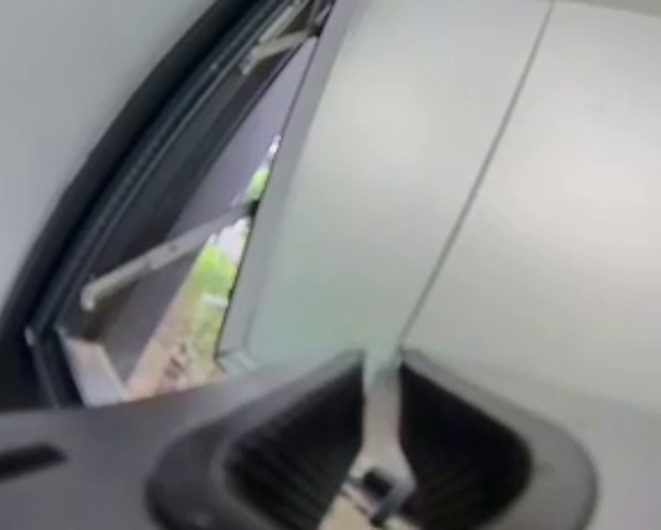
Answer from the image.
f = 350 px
(1) How far is the roller blind near (648,134) from me, looking through this camera (metres)?
Solution: 0.275
(2) From where the camera sits, does the spot at pixel (371,464) lie nearer than the spot at pixel (487,217)?
Solution: no
(3) Measure the straight-line distance from the roller blind near (648,134) to the spot at pixel (77,215). Measure in metres.
Solution: 0.709
